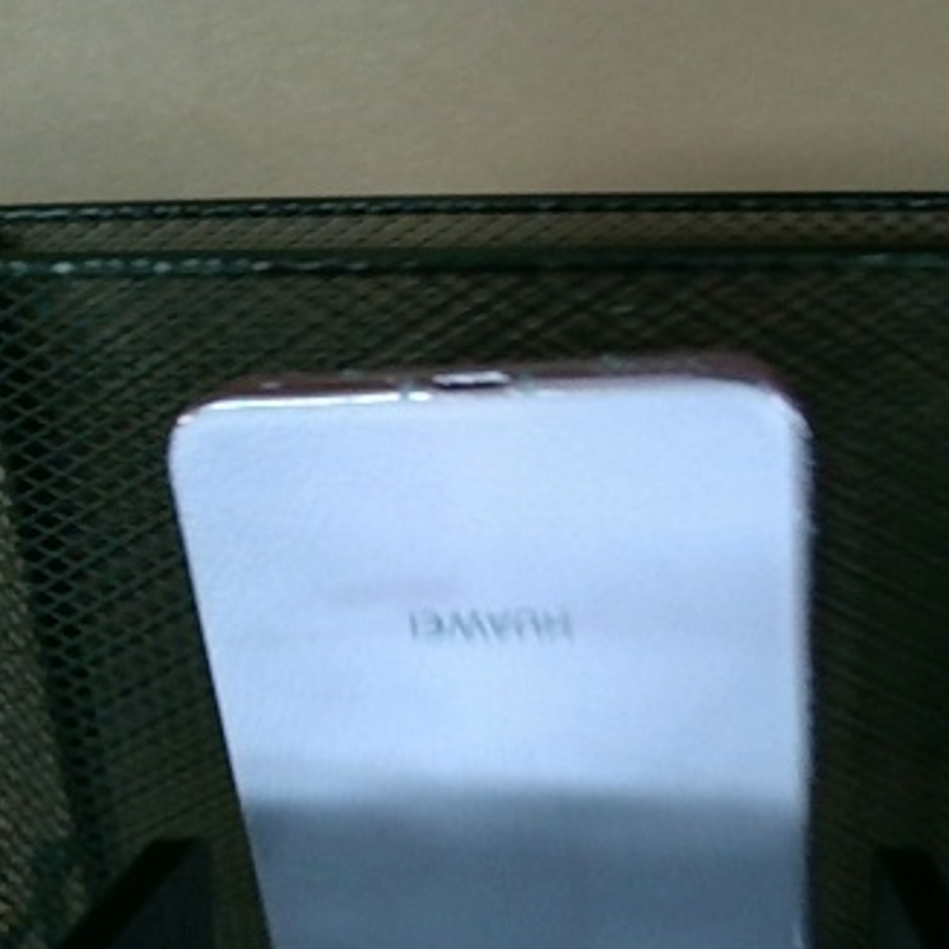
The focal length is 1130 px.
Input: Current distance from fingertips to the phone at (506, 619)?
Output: approx. 55 mm
